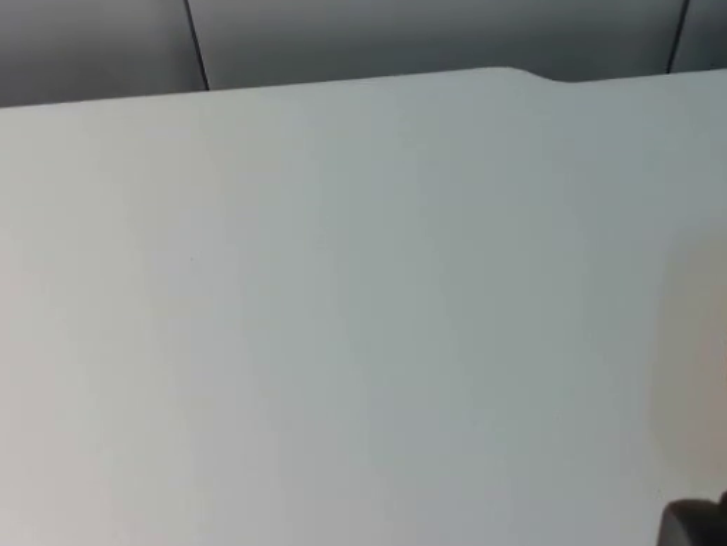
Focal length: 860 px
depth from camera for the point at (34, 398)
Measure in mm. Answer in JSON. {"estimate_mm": 516}
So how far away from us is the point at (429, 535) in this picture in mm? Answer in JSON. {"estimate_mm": 447}
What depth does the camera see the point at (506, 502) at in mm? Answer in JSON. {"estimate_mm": 457}
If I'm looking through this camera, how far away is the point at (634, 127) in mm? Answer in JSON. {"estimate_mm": 657}
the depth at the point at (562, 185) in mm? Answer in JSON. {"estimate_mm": 619}
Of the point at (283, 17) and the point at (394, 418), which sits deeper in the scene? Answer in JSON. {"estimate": "point at (283, 17)"}
